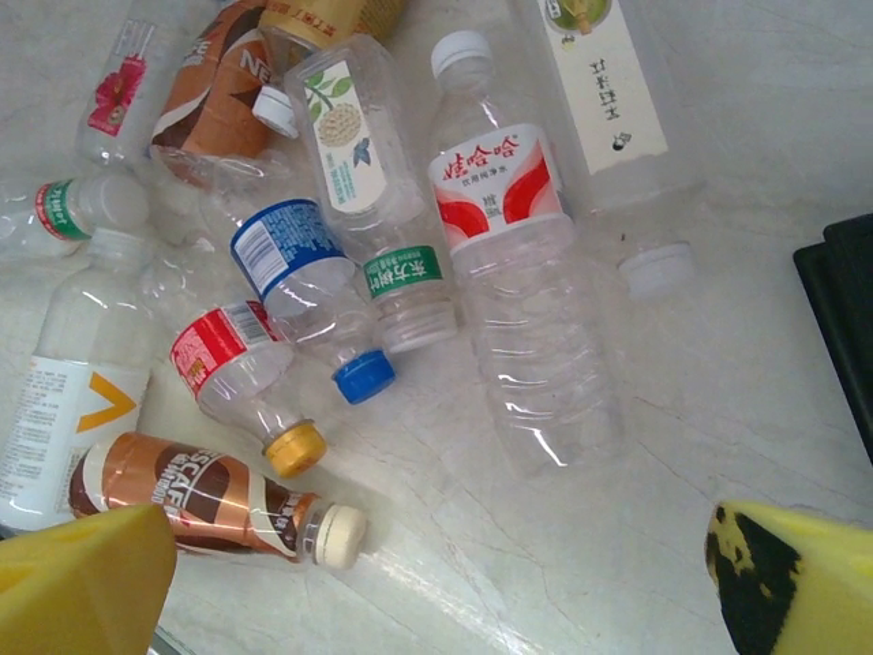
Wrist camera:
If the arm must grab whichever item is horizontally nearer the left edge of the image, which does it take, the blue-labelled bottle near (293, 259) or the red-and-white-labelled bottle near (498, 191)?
the blue-labelled bottle
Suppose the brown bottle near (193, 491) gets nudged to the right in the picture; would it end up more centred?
yes
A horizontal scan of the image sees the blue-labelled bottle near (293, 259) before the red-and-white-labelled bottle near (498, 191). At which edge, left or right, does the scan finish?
right
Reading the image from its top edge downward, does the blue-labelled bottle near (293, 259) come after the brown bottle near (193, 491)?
no
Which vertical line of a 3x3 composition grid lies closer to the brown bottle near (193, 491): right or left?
left
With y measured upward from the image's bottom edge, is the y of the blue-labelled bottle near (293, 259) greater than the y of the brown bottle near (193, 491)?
yes
